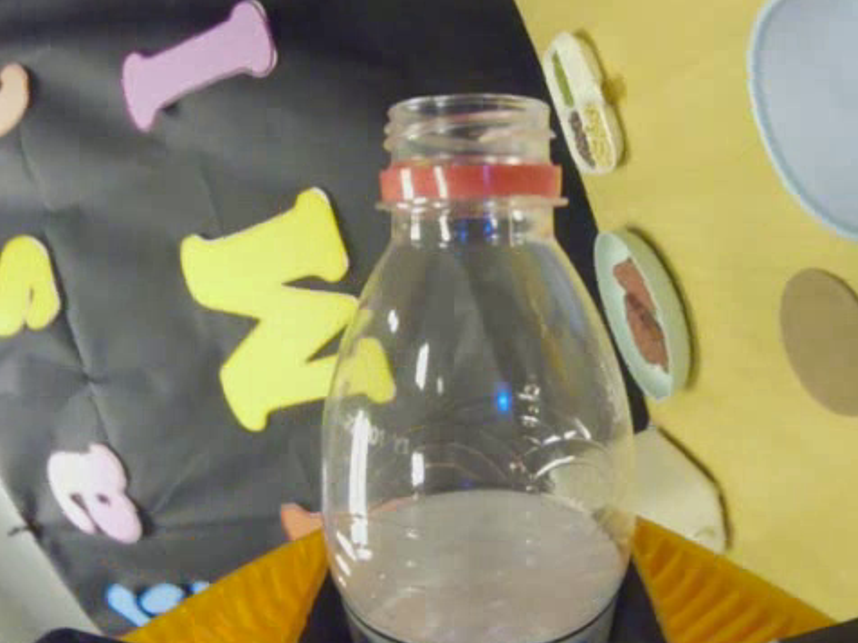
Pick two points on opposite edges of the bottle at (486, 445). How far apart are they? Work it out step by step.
Actual span ≈ 5.3 cm
Edges: (325, 441), (629, 449)
Span in the image = √((629 − 325)² + (449 − 441)²) = 304 px
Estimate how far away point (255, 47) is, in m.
0.83
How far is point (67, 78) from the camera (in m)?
0.86
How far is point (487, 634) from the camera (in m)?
0.09
